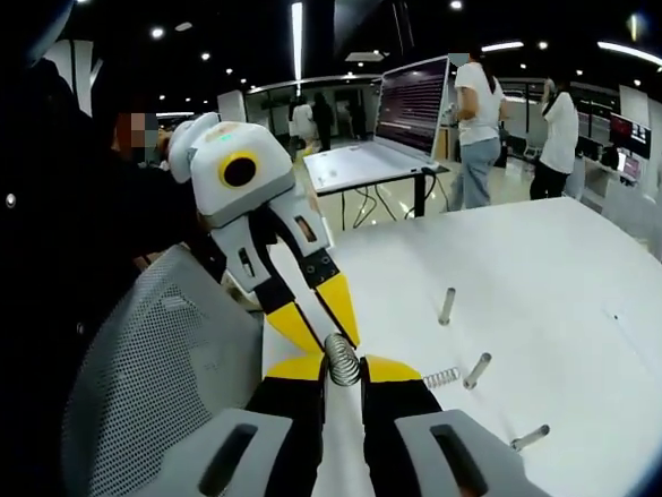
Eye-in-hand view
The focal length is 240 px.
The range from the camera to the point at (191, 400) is 0.6 feet.
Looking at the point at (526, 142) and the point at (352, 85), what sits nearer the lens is the point at (526, 142).
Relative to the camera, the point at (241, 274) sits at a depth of 0.5 feet.
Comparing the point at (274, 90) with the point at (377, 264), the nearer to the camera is the point at (377, 264).
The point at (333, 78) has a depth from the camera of 16.5 feet.
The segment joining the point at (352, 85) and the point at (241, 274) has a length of 21.4 feet.
